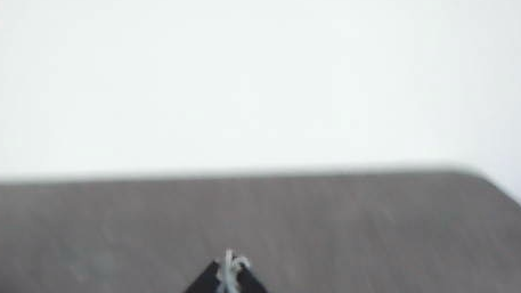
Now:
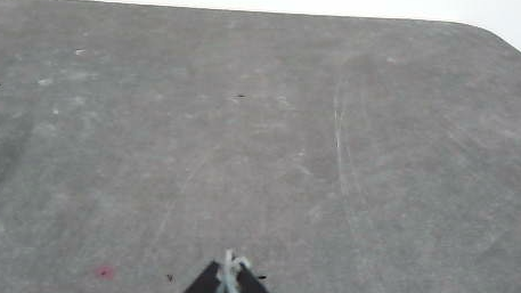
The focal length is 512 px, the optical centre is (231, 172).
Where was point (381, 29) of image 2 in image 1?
[377, 179]
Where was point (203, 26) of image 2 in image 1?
[217, 194]
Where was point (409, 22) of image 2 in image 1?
[402, 168]
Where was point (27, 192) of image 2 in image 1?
out of view
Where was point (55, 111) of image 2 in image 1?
out of view
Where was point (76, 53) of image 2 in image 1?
[108, 238]
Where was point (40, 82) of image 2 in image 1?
[79, 276]
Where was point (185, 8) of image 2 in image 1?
[199, 175]
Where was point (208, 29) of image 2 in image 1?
[221, 196]
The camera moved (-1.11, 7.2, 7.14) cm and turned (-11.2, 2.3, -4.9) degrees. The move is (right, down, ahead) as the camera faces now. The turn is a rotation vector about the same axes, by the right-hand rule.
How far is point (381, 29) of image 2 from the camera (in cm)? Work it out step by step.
Same point in image 1: (377, 179)
Lens distortion: small
With the camera's turn undone = (377, 179) rotated by (11.2, -2.3, 4.9) degrees = (360, 90)
Parallax in y = 90 - 29 = 61 px
Pixels from centre = 90 - 172 = -82 px
Depth = (focal length · move down - pixels from centre · move ahead) / parallax = (512 · 7.2 - (-82) · 7.14) / 61 = (3686.4 - (-585.48)) / 61 = 4271.88 / 61 = 70.0 cm
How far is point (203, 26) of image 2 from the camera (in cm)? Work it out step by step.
Same point in image 1: (217, 194)
Lens distortion: small
With the camera's turn undone = (217, 194) rotated by (11.2, -2.3, 4.9) degrees = (199, 91)
Parallax in y = 91 - 26 = 65 px
Pixels from centre = 91 - 172 = -81 px
Depth = (focal length · move down - pixels from centre · move ahead) / parallax = (512 · 7.2 - (-81) · 7.14) / 65 = (3686.4 - (-578.34)) / 65 = 4264.74 / 65 = 65.6 cm
